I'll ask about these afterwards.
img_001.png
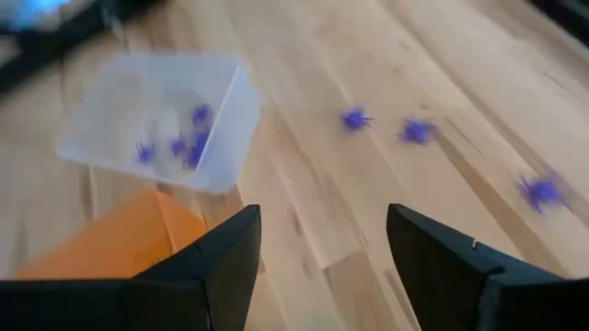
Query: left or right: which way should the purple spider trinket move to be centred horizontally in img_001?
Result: Left.
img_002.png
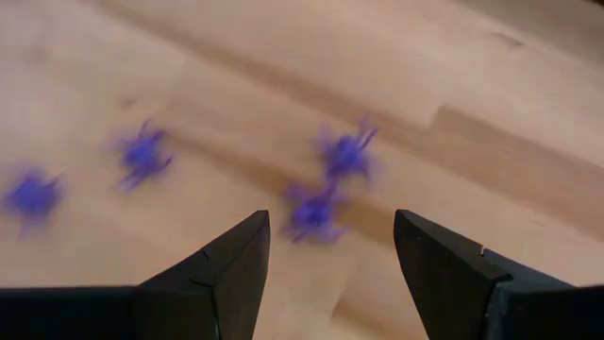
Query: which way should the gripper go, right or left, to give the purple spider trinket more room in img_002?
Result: Right.
